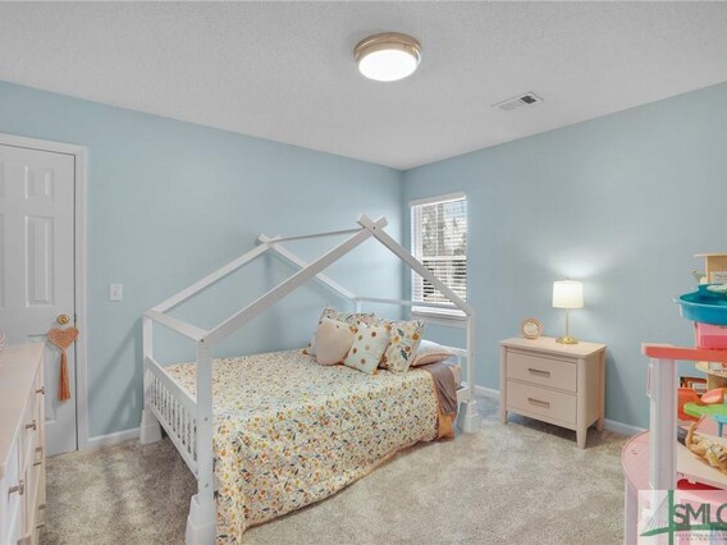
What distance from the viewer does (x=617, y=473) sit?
2.32 m

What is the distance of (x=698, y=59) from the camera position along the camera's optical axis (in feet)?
7.01

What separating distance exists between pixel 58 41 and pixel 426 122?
7.42ft

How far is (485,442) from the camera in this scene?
2.74 m

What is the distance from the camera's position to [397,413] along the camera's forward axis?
2.45 m

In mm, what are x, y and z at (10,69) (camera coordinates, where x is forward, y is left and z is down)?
(2208, 1989, -1144)

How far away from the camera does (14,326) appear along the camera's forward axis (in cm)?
238

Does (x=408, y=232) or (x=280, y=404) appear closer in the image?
(x=280, y=404)

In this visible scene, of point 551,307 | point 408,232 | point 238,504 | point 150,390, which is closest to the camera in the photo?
point 238,504

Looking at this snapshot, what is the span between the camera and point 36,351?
6.08ft

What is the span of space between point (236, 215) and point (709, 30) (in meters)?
3.07

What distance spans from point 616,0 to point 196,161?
8.96 feet

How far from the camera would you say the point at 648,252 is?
8.99 ft

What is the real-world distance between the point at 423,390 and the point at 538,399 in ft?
3.02

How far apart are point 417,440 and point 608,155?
245 centimetres

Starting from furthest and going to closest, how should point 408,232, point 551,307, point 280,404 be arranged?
point 408,232
point 551,307
point 280,404

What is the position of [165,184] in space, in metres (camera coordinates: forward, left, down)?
(2.90, 1.46, -0.65)

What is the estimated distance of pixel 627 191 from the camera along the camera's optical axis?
2.82 m

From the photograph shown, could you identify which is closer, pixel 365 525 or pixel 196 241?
pixel 365 525

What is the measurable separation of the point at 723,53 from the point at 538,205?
1.44 meters

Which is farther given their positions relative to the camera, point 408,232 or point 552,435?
point 408,232

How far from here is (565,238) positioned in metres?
3.16

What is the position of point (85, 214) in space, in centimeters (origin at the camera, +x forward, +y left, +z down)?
(259, 184, -38)
